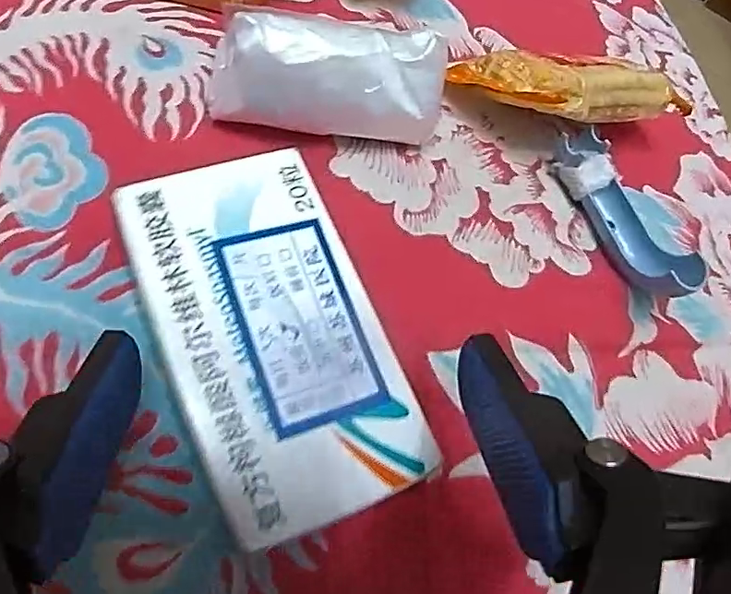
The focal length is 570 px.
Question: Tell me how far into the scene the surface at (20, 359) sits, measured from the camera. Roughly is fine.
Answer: around 0.12 m

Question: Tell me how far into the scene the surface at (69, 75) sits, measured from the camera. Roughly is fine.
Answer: around 0.15 m

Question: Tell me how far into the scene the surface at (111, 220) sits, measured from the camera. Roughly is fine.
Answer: around 0.14 m

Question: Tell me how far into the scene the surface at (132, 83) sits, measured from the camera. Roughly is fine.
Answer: around 0.16 m

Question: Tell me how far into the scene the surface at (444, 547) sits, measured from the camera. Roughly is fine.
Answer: around 0.14 m

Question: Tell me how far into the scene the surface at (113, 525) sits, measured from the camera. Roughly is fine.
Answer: around 0.11 m

